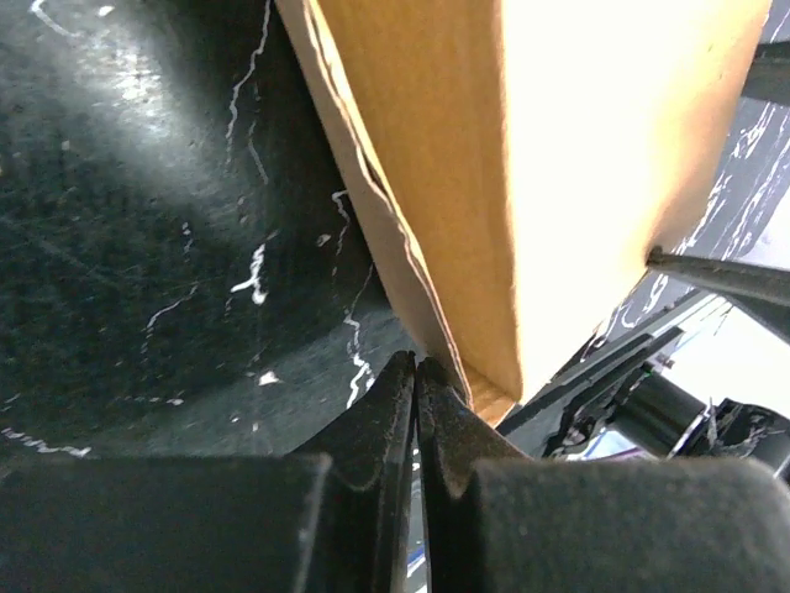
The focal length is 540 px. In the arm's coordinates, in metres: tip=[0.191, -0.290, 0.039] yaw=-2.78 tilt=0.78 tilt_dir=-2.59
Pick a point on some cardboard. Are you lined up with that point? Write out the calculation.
Cardboard: at (525, 116)
Where the gripper would land if lowered straight down: (359, 321)
Offset right in the image: about -0.002 m
Offset up in the image: about 0.081 m
Image right, in the arm's axes = (cos(yaw), sin(yaw)) = (cos(-2.78), sin(-2.78)) = (-0.935, -0.354)
Image up, in the arm's axes = (-sin(yaw), cos(yaw)) = (0.354, -0.935)
Move = offset right * image right + offset up * image up = -0.002 * (-0.935, -0.354) + 0.081 * (0.354, -0.935) = (0.031, -0.075) m
Target = tip + move = (0.191, -0.290) + (0.031, -0.075) = (0.222, -0.365) m
Length of the move = sqrt(0.031^2 + (-0.075)^2) = 0.081 m
Lined up (within 0.02 m)? 0.081 >= 0.02, so no
